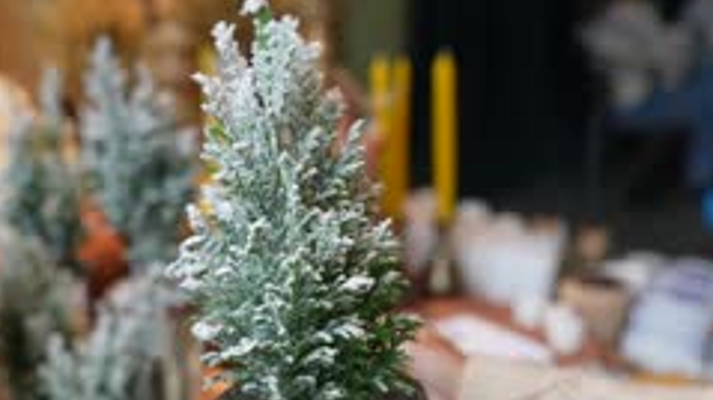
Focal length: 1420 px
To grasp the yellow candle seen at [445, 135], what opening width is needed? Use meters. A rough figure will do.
About 0.02 m, judging by the image.
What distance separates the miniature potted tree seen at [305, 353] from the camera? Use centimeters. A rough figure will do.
63 cm from the camera.
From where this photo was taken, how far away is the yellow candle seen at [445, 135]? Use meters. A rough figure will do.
Approximately 1.32 m.
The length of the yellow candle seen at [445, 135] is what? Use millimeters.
I'd guess 162 mm.
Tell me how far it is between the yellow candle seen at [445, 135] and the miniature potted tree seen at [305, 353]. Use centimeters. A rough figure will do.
Estimated: 72 cm.
